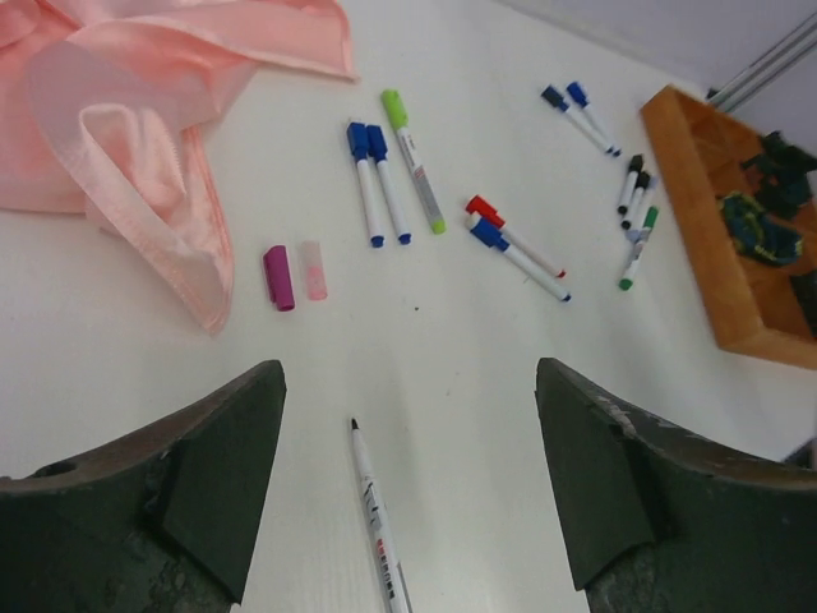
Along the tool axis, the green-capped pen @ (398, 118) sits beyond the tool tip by 310 millimeters.
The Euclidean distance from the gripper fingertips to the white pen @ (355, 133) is 285 millimeters.
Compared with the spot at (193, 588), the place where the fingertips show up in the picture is higher.
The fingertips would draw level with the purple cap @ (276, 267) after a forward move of 135 millimeters.
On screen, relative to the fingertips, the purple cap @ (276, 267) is higher.
